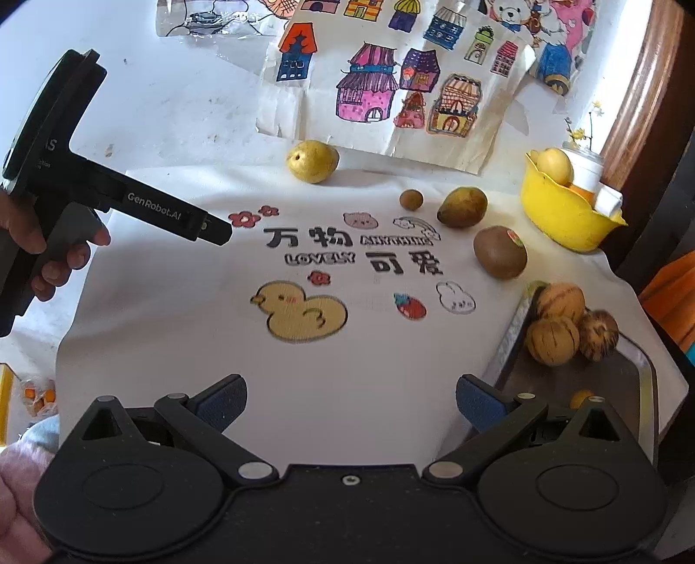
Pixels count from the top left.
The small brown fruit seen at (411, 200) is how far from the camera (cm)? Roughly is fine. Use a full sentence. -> The depth of the small brown fruit seen at (411, 200) is 38 cm.
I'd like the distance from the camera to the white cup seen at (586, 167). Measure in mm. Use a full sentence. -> The z-distance from the camera to the white cup seen at (586, 167) is 368 mm.
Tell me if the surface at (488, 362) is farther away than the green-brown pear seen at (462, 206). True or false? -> False.
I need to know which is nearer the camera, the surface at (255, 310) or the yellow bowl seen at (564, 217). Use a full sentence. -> Comparing the surface at (255, 310) with the yellow bowl seen at (564, 217), the nearer to the camera is the surface at (255, 310).
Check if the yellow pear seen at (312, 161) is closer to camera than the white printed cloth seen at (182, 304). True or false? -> False.
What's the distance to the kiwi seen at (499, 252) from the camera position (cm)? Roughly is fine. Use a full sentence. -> Measured from the camera, the kiwi seen at (499, 252) is 31 cm away.
